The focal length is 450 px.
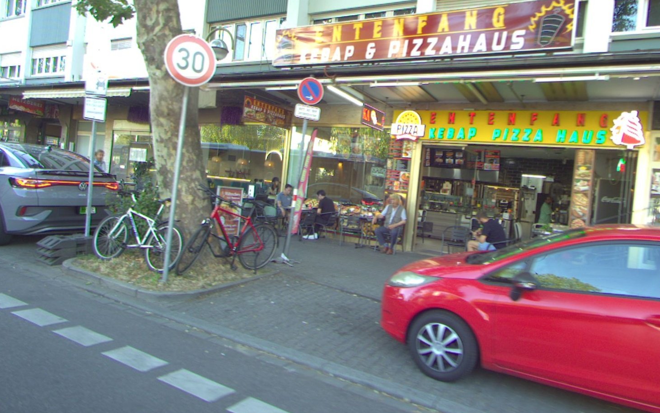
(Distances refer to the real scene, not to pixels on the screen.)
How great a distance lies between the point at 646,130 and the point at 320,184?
7.76 m

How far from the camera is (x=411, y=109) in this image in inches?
400

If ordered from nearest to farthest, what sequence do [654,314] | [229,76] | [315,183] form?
[654,314], [229,76], [315,183]

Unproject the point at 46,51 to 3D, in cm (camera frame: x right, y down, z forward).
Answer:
(-1168, -615, 1885)

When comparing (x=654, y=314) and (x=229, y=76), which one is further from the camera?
(x=229, y=76)

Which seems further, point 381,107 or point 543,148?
point 381,107

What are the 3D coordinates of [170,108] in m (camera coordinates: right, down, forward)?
(-1.91, -1.13, 5.42)

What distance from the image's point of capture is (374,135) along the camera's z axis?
13.0 metres

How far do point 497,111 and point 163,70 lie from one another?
6552 millimetres

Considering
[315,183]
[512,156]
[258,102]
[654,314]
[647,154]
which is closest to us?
[654,314]

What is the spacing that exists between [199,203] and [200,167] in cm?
49

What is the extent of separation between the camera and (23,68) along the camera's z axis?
19.3 metres

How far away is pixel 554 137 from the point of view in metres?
8.54

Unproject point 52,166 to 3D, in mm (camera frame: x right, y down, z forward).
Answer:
(-4444, -617, 7373)

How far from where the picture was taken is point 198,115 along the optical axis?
18.2 ft

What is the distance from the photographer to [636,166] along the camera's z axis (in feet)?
29.7

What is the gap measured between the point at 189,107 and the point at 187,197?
4.21 feet

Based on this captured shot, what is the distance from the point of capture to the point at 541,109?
8.72 meters

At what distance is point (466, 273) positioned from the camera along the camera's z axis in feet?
12.4

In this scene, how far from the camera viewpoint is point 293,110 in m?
12.1

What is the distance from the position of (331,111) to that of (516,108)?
4.51 meters

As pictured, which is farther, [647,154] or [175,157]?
[647,154]

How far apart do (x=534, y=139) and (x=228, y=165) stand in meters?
15.2
